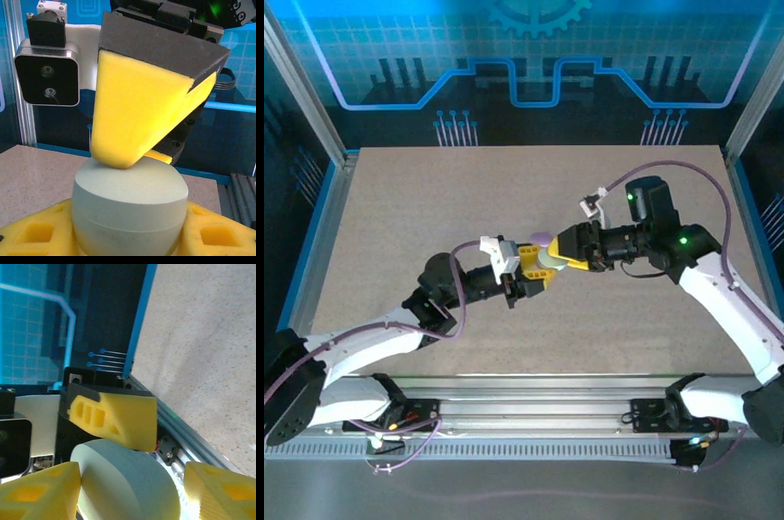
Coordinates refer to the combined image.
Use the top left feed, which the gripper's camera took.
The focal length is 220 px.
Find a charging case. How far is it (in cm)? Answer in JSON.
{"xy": [130, 197], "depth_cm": 6.0}
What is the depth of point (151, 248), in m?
0.06
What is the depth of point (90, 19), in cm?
64.1
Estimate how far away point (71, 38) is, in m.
0.15
